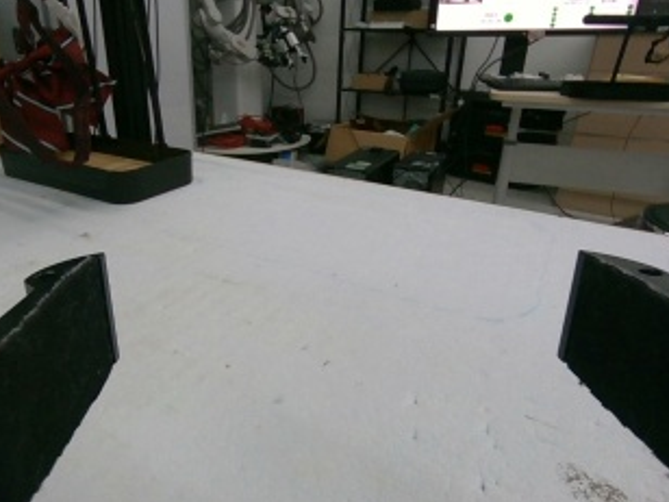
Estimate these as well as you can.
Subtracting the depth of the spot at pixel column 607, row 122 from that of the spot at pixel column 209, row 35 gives 1.1 feet.
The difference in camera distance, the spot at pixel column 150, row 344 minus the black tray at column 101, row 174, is -0.5 feet.
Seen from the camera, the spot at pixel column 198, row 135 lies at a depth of 9.1 feet.
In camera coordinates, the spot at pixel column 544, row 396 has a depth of 0.7 feet.
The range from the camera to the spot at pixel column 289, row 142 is 9.9 feet.
